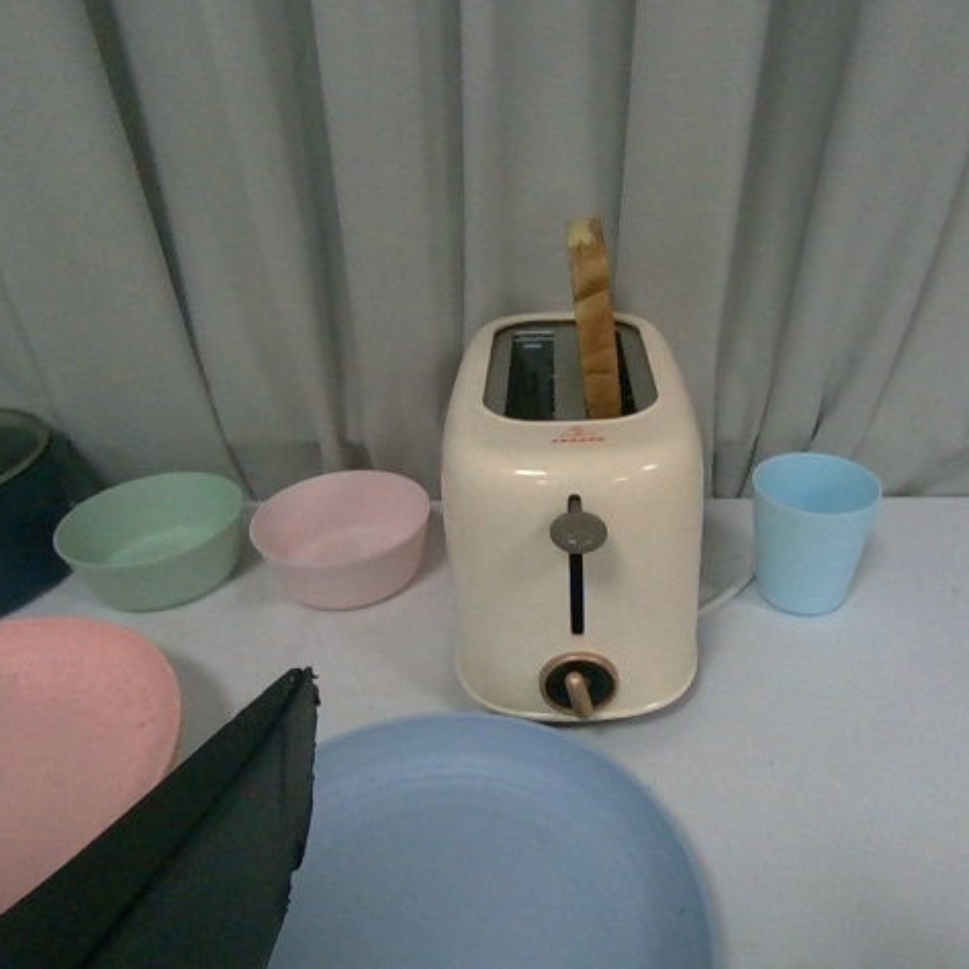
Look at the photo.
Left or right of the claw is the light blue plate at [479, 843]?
left
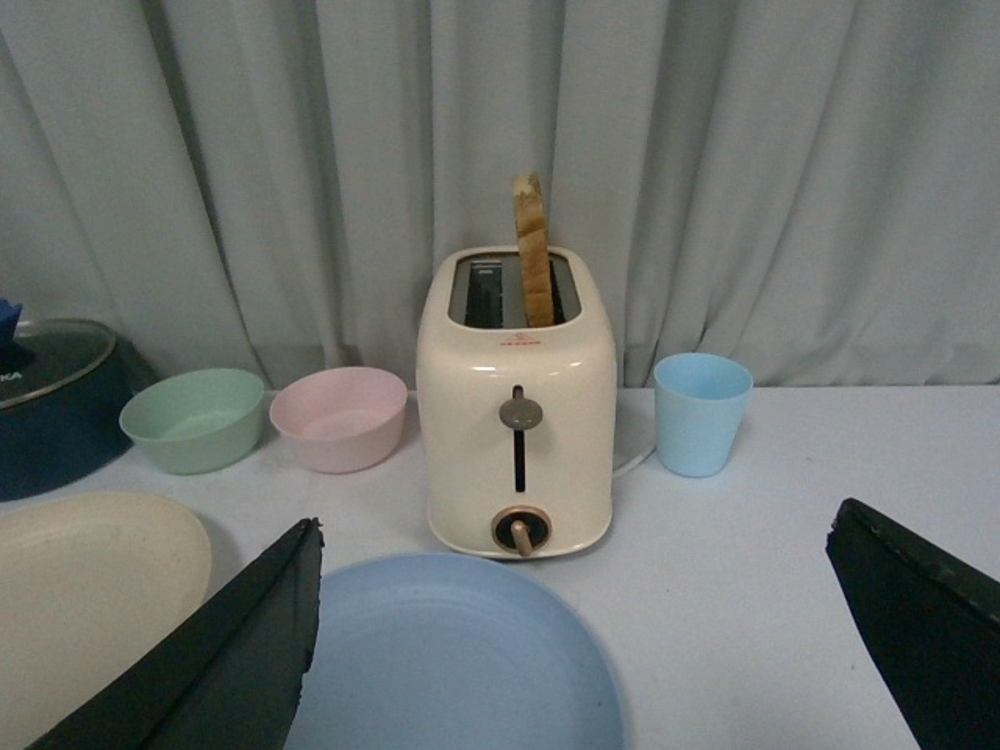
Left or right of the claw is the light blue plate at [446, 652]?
left
